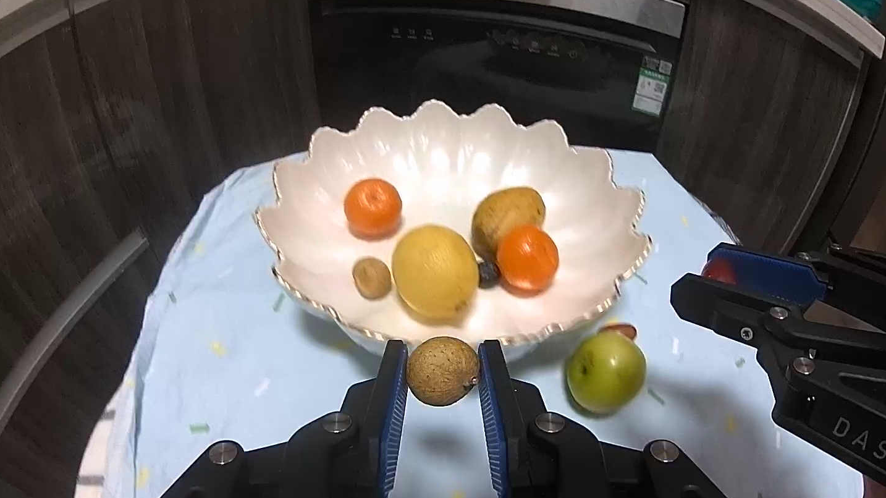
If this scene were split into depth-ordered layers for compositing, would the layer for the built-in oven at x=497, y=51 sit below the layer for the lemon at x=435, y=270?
yes
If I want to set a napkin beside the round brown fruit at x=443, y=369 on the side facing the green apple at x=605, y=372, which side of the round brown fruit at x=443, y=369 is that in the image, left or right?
right
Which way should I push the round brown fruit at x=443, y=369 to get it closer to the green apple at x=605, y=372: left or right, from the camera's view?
right
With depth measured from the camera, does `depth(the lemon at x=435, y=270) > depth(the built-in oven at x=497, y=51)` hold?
no
